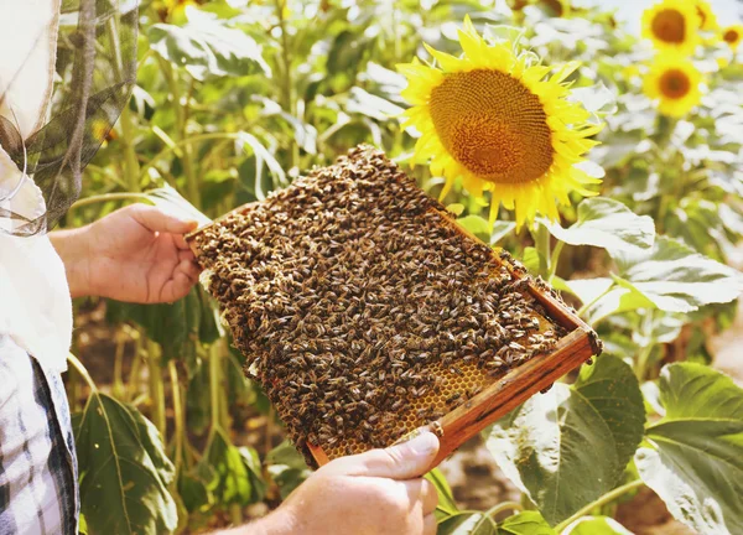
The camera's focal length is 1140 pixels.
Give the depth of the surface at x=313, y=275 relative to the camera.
1.227 metres

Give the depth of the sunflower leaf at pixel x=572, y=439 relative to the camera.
1.304 metres

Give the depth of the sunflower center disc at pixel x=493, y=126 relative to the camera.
1.224 metres

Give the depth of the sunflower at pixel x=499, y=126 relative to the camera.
1.221 metres

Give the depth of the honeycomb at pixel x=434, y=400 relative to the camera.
1.111 metres

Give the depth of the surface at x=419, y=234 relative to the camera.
1.251 metres

